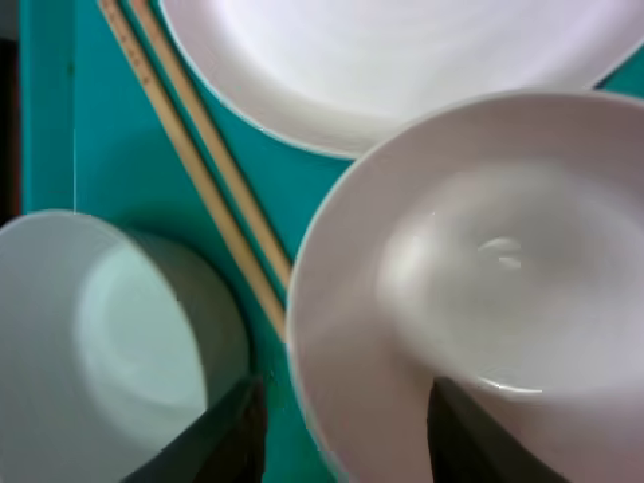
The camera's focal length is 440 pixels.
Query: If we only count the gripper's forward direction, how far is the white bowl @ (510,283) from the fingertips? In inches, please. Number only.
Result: 2.0
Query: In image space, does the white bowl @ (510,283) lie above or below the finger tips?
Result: above
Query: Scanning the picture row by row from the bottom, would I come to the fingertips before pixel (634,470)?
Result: no
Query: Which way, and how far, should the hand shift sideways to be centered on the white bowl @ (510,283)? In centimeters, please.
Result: 5.3 right
